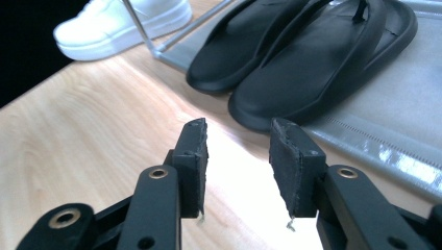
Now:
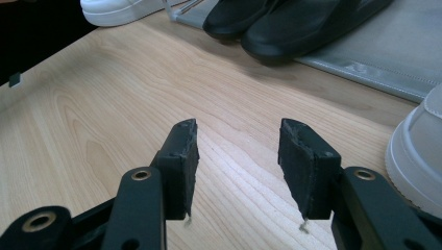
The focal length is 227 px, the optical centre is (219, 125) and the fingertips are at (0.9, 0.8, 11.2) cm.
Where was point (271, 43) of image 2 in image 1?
[263, 114]
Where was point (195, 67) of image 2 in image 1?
[177, 125]
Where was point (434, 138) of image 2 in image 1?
out of view
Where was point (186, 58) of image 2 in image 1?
[167, 111]
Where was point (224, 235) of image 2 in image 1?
out of view
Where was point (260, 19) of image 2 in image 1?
[251, 73]
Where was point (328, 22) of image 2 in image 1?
[332, 88]
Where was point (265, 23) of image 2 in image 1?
[257, 81]
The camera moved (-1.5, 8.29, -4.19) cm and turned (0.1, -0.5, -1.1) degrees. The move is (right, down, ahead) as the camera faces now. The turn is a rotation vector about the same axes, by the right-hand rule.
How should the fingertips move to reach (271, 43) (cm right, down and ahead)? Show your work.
Match in image 1: (263, 114)
Lens distortion: small
Corrected for the turn = (263, 114) rotated by (-0.1, 0.5, 1.1) degrees = (265, 115)
Shift in y = 115 - 43 = 72 px
Pixels from centre = 115 - 125 = -10 px
Depth = (focal length * move down - pixels from centre * move ahead) / shift = (227 * 8.29 - (-10) * (-4.19)) / 72 = (1881.83 - 41.9) / 72 = 1839.93 / 72 = 25.6 cm
Right of the camera = (x - centre x) * depth / focal length = (271 - 219) * 25.6 / 227 = 5.9 cm
Down from the camera = (y - centre y) * depth / focal length = (43 - 125) * 25.6 / 227 = -9.2 cm
Offset = (right, down, depth) - fingertips = (5.9, -9.2, 25.6) - (0.9, 0.8, 11.2) = (5.0, -10.0, 14.4) cm
Between the fingers? no
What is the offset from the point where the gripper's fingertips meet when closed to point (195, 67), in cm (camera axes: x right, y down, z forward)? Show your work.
Match in image 1: (177, 125)
Lens distortion: small
Corrected for the turn = (177, 125) rotated by (-0.1, 0.5, 1.1) degrees = (179, 125)
Shift in y = 125 - 67 = 58 px
Pixels from centre = 125 - 125 = 0 px
Depth = (focal length * move down - pixels from centre * move ahead) / shift = (227 * 8.29 - 0 * (-4.19)) / 58 = (1881.83 - 0) / 58 = 1881.83 / 58 = 32.4 cm
Right of the camera = (x - centre x) * depth / focal length = (195 - 219) * 32.4 / 227 = -3.4 cm
Down from the camera = (y - centre y) * depth / focal length = (67 - 125) * 32.4 / 227 = -8.3 cm
Offset = (right, down, depth) - fingertips = (-3.4, -8.3, 32.4) - (0.9, 0.8, 11.2) = (-4.3, -9.1, 21.2) cm
Between the fingers? no
